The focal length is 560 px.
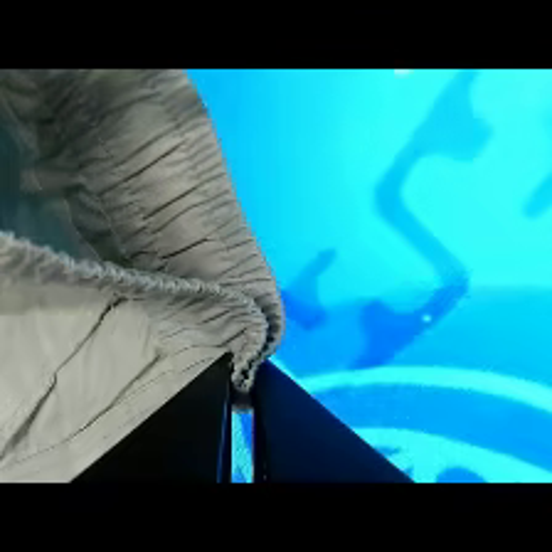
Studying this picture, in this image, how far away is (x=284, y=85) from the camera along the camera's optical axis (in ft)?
0.443

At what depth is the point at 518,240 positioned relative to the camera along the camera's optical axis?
0.382 ft

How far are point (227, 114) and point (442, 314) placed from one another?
0.239 ft

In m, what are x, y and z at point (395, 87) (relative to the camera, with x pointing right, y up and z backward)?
(0.033, 0.047, -0.121)

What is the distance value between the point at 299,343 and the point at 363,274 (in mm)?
27

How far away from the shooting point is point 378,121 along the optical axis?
0.410 feet

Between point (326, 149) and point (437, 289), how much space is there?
0.042 m

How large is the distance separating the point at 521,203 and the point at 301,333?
0.200ft

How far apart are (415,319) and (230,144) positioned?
0.065 metres

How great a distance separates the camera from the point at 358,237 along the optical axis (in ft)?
0.442

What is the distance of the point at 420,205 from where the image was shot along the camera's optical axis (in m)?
0.125

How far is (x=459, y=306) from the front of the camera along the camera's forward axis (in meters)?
0.127

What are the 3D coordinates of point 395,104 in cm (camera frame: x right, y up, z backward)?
(3.4, 4.4, -12.2)

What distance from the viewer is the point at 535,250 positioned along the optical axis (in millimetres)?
115

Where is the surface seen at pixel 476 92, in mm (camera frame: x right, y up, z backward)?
(47, 43, -113)

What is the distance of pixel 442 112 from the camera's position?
0.117 meters

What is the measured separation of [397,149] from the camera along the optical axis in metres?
0.124
